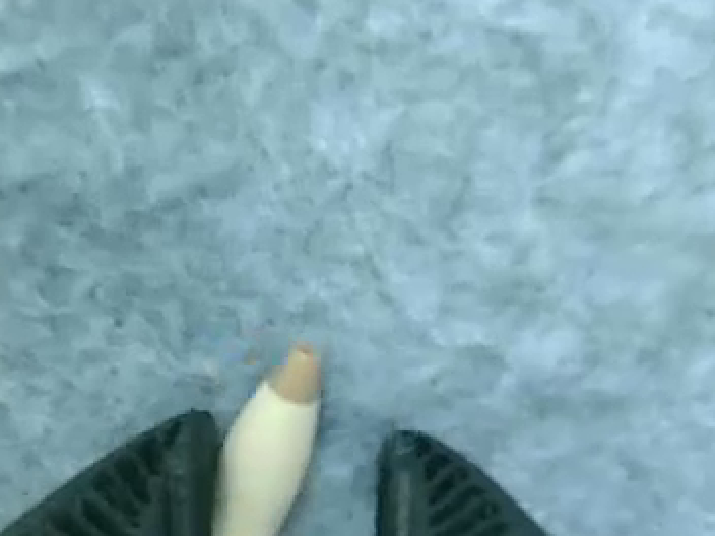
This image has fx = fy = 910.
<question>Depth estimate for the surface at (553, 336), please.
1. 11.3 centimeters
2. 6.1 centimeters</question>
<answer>1</answer>
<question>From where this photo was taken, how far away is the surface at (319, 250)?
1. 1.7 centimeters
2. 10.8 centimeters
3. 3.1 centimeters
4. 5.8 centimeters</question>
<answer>2</answer>
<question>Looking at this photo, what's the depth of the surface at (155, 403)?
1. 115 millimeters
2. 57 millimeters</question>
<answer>1</answer>
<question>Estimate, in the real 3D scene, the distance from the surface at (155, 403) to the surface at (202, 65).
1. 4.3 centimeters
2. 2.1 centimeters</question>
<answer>1</answer>
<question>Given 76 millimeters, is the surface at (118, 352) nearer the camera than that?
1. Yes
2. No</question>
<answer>2</answer>
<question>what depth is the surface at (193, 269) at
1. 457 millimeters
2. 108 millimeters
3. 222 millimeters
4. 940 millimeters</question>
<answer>2</answer>
